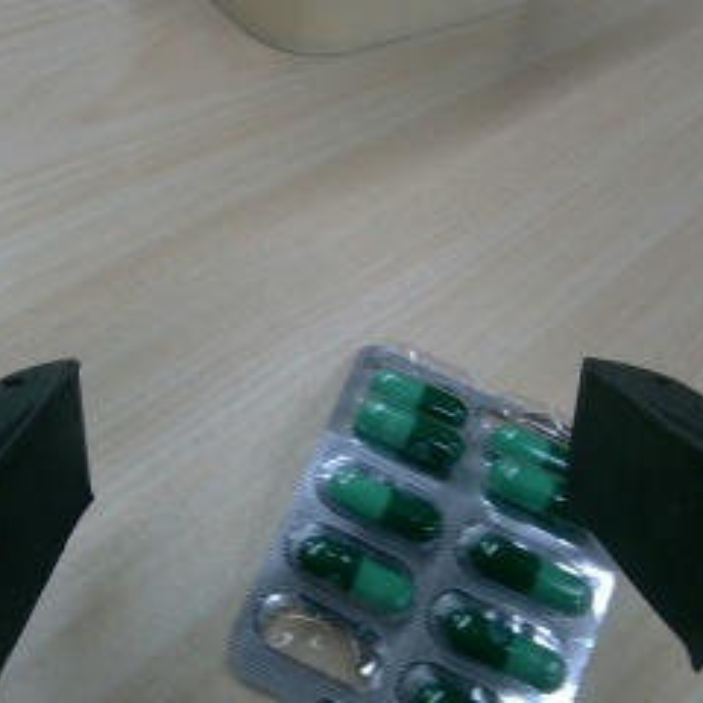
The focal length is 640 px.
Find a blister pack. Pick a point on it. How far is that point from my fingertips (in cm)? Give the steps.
Where the fingertips would meet: at (335, 394), depth ~ 11.4 cm
Blister pack: at (434, 587), depth ~ 11.8 cm
Forward = object depth - fingertip depth = 11.8 - 11.4 = 0.4 cm
Right of the fingertips ~ 1.9 cm
Down from the fingertips ~ 3.6 cm
Distance = sqrt(forward**2 + right**2 + down**2) = sqrt(0.4**2 + 1.9**2 + 3.6**2) = 4.1 cm
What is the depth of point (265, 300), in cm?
15.9
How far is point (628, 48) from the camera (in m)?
0.26
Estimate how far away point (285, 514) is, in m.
0.13
